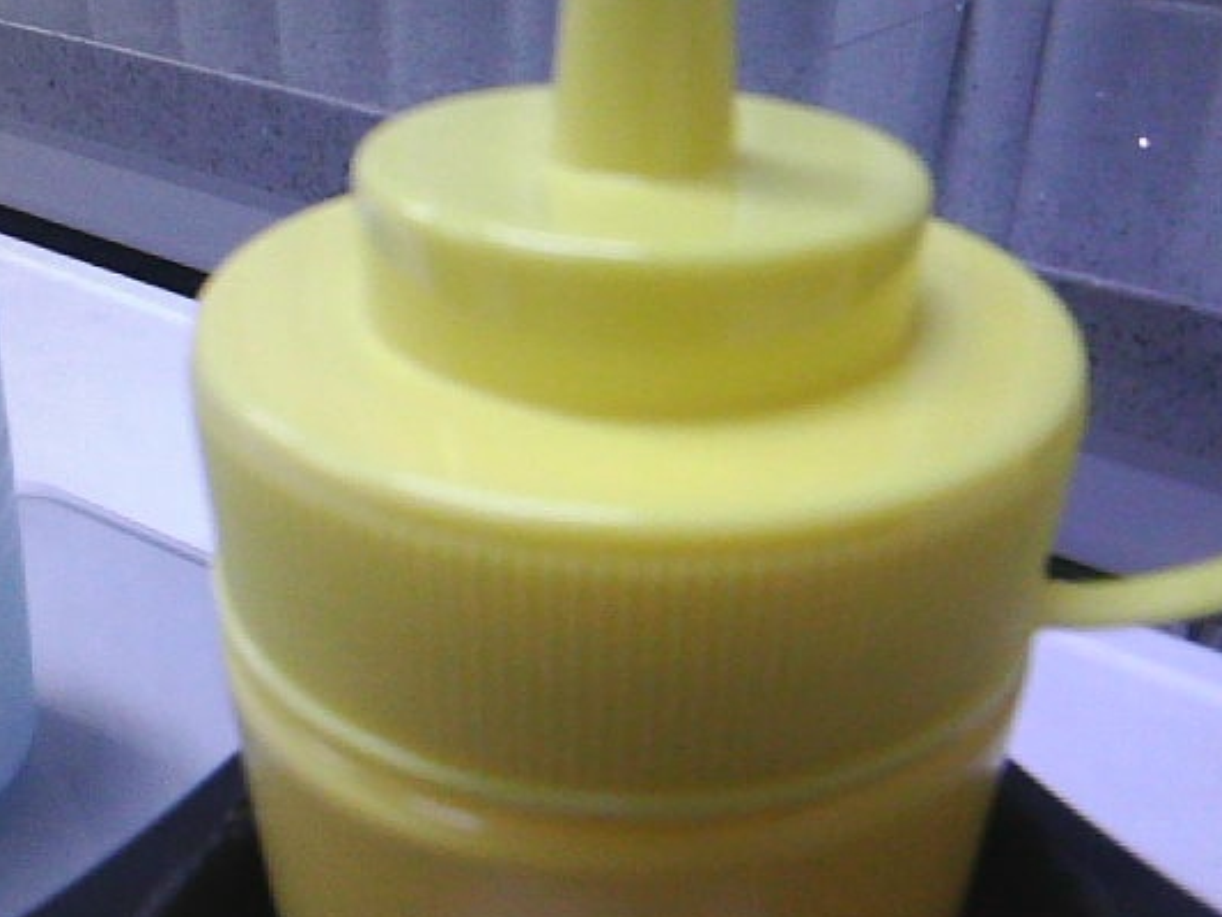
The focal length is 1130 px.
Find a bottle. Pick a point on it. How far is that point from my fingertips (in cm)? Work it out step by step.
Where the fingertips would meet: pixel (640, 810), depth ≈ 11.7 cm
Bottle: pixel (642, 451), depth ≈ 6.2 cm
Forward = object depth - fingertip depth = 6.2 - 11.7 = -5.5 cm
Right of the fingertips ≈ -0.1 cm
Down from the fingertips ≈ -3.5 cm
Distance = √(forward² + right² + down²) = √((-5.5)² + (-0.1)² + (-3.5)²) = 6.5 cm
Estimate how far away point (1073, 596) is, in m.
0.098
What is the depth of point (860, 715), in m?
0.066
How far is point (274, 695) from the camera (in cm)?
7.4
